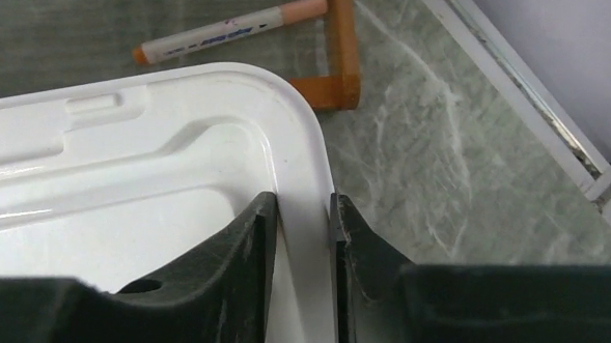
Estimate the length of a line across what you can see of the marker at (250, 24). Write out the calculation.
True span ≈ 12.3 cm
Edge pixels: (134, 57), (326, 3)
Span in pixels = √((326 − 134)² + (57 − 3)²) = 199 px
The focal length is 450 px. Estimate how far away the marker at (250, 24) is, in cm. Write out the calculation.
Distance = focal length × true span / span in pixels = 450 × 12.3 / 199 = 27.8 cm
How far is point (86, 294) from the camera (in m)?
0.04
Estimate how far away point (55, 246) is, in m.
0.15
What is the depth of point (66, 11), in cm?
29.1
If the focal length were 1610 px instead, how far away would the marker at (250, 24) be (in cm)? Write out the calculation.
Distance = focal length × true span / span in pixels = 1610 × 12.3 / 199 = 99.5 cm
